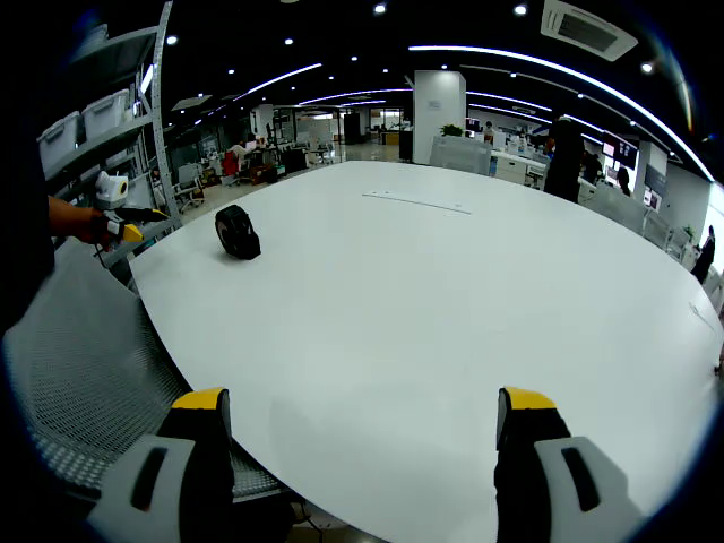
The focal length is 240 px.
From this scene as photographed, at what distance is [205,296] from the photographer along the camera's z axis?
29.5 cm

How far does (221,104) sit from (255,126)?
4.390 ft

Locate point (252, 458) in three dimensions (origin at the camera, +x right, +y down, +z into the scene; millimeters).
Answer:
(-88, 140, 133)

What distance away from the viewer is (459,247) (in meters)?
0.381

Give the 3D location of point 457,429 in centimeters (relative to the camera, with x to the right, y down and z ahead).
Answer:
(7.2, 11.7, 15.1)

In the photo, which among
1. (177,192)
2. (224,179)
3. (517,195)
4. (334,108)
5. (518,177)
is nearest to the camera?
(517,195)

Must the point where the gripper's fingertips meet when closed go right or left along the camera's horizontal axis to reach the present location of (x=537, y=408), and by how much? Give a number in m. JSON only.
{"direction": "right", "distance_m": 0.058}

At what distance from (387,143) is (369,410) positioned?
6.477 metres

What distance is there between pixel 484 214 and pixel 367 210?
0.933 feet

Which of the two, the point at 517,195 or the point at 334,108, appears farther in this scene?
the point at 334,108

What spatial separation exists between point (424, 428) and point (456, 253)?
27.9cm

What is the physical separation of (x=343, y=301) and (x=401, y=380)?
12.1cm

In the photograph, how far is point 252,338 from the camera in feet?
0.768

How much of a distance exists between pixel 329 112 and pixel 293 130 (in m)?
1.116

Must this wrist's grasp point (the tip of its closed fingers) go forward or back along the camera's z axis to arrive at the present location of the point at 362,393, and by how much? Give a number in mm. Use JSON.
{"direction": "forward", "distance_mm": 60}

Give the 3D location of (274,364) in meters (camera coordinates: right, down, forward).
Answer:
(-0.088, 0.082, 0.209)

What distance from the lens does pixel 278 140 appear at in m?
4.760

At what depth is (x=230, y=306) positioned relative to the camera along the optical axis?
0.915 feet

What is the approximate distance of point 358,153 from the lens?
521.3cm

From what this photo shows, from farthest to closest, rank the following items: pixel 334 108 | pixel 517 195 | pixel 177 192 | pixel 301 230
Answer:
pixel 334 108, pixel 177 192, pixel 517 195, pixel 301 230

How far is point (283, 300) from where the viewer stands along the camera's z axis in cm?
28.6

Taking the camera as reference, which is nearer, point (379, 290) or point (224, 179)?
point (379, 290)

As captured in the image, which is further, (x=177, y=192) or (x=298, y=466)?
(x=177, y=192)

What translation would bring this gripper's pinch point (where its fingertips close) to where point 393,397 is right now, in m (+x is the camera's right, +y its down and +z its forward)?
(0.019, 0.036, 0.055)

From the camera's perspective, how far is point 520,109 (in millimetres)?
4235

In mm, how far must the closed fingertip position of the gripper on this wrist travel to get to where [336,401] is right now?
72

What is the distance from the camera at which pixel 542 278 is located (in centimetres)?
30.2
